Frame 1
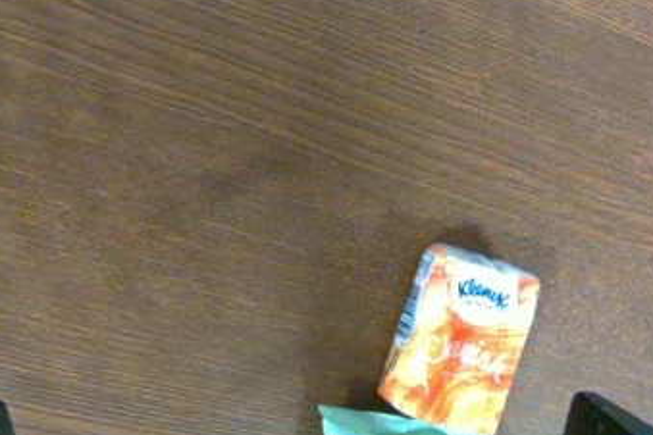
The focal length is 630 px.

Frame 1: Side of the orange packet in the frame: right.
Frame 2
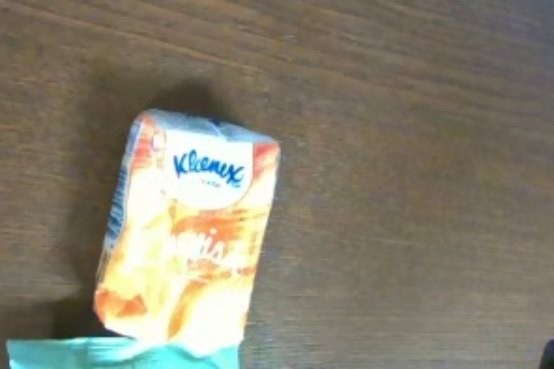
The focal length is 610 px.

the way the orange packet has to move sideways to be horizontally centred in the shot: right.
